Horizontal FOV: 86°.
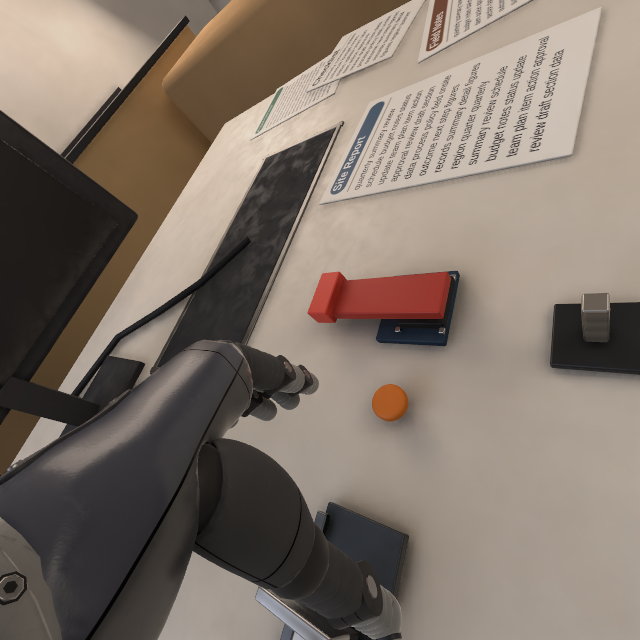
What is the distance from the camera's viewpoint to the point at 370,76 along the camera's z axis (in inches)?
31.02

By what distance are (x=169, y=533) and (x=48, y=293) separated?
0.756 meters

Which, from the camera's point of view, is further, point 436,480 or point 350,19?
point 350,19

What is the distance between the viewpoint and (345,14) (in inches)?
43.37

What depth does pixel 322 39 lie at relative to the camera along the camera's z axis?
1187 mm

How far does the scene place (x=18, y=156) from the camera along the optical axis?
611mm

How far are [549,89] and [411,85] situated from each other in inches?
11.15

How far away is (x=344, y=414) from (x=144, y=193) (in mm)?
1718

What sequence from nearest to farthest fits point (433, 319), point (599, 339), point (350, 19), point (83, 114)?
point (599, 339), point (433, 319), point (350, 19), point (83, 114)

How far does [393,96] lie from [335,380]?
0.585 m

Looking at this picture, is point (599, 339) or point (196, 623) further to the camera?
point (196, 623)

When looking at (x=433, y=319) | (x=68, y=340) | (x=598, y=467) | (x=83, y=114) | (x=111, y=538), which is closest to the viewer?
(x=111, y=538)

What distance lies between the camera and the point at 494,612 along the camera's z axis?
237mm

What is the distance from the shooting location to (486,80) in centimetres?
52.9

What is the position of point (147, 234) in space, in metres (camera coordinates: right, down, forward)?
(-0.845, -0.419, 1.681)

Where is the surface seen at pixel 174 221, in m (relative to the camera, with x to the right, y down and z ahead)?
(-0.461, -0.312, 1.087)

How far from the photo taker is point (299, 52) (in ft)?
4.098

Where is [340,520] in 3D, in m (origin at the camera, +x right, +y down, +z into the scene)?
(0.019, 0.184, 0.315)

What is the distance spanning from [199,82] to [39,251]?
4.087ft

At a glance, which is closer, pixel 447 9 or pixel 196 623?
pixel 196 623

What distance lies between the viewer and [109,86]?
6.646 ft

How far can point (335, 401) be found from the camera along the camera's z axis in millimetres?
398

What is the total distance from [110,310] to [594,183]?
1.122 metres
